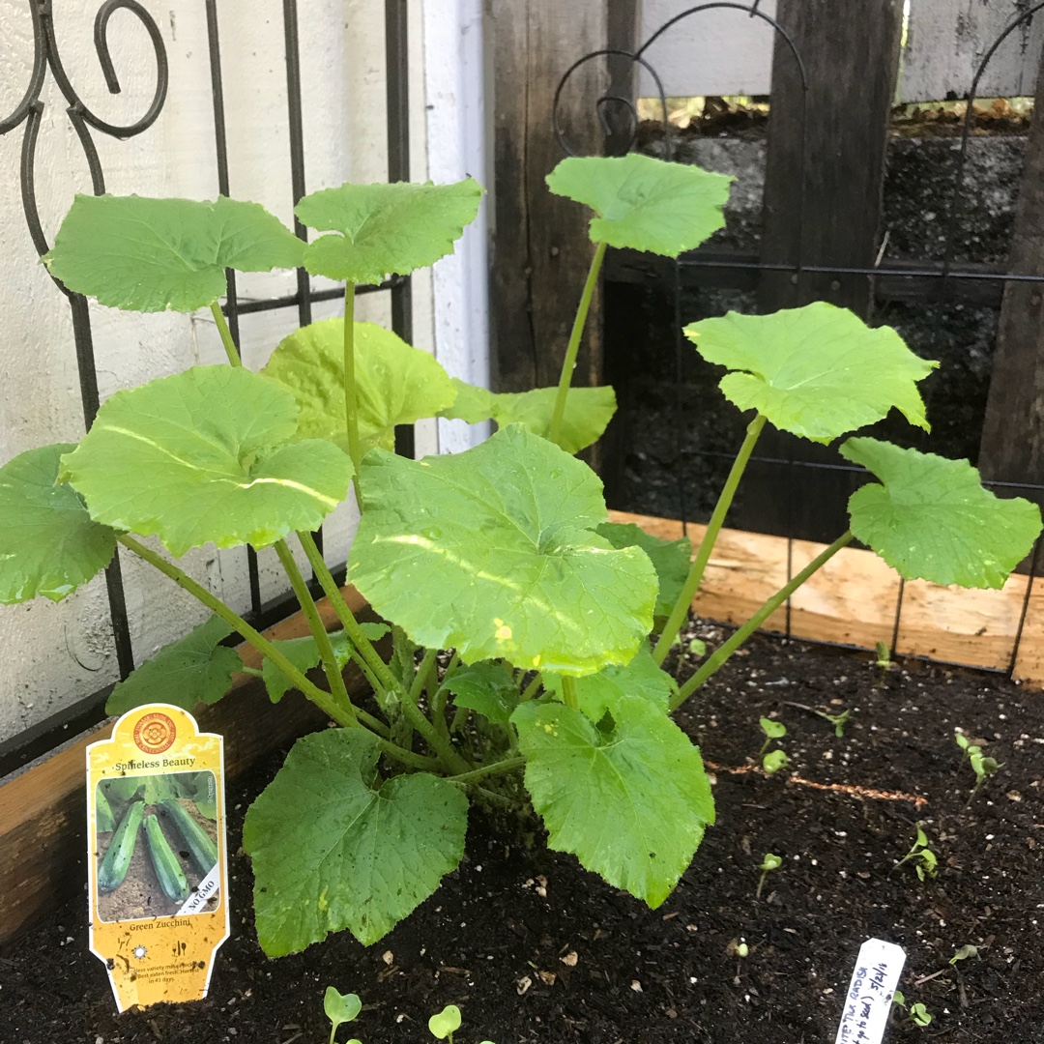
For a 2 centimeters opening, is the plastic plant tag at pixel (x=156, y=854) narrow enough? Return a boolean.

False

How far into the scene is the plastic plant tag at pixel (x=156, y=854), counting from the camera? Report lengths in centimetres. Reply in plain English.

Seen from the camera, the plastic plant tag at pixel (x=156, y=854) lies at a depth of 62.0 centimeters.

